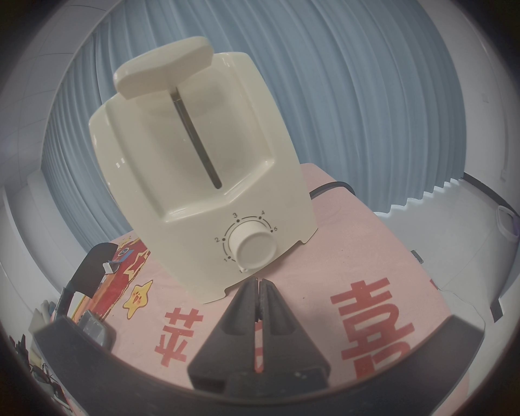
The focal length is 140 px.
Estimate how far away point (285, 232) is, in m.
0.104
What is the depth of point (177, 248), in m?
0.080
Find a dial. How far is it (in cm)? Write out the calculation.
Pixel: (253, 248)
Endpoints: (232, 256), (271, 234)
Size in pixels = sqrt((271 - 232)^2 + (256 - 234)^2) = 45 px
Real size ≈ 2.7 cm
Depth = focal length * real size / size in pixels = 140 * 2.7 / 45 = 8.4 cm
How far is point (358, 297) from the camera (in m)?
0.068
